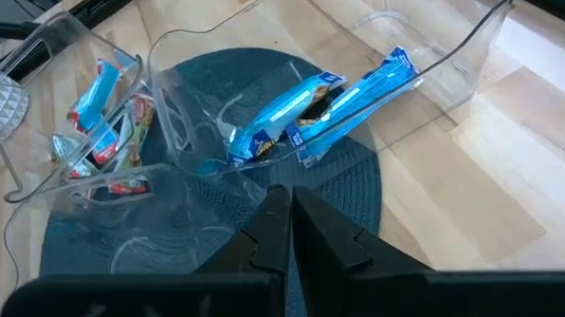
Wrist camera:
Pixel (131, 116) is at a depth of 15.6 in.
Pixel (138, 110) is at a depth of 15.6 in.
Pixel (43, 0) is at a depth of 55.0 in.
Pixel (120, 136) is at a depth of 15.4 in.
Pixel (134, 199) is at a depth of 11.5 in.
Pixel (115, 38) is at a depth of 21.4 in.
